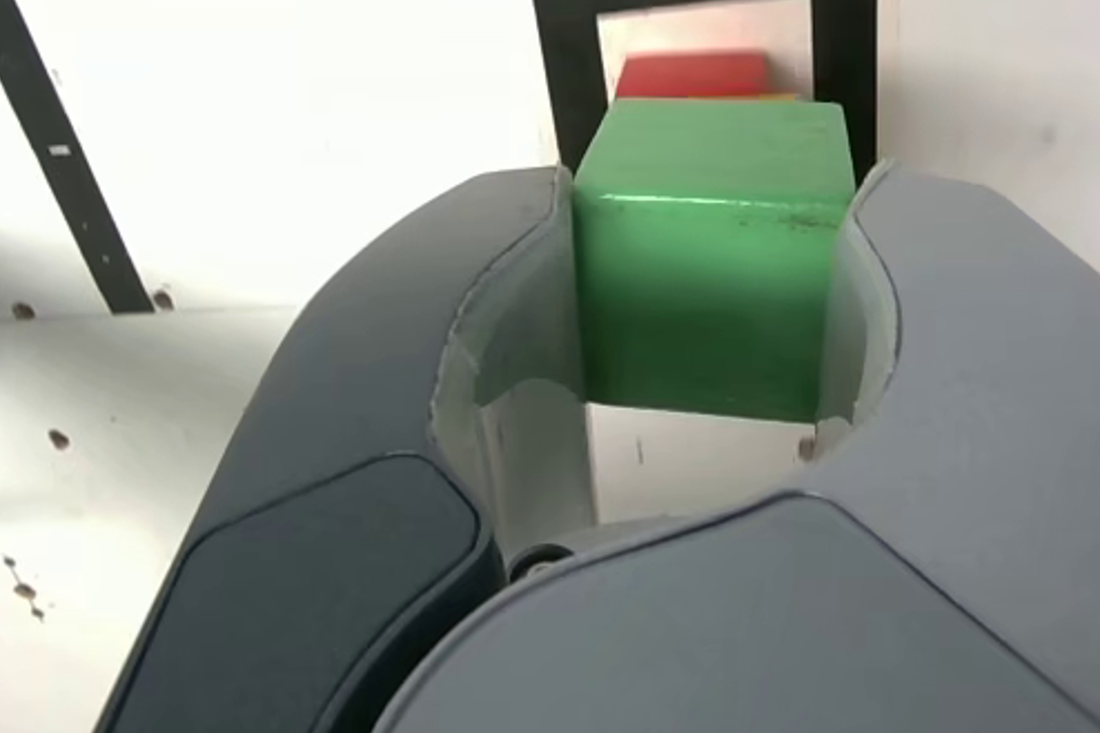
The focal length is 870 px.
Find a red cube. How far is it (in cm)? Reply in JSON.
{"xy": [691, 72], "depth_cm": 25.0}
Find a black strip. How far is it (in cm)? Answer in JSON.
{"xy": [34, 99], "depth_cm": 29.7}
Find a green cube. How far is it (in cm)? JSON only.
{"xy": [709, 250], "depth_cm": 12.0}
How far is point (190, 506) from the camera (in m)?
0.386
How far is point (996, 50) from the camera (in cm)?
24.3
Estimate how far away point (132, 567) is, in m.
0.413
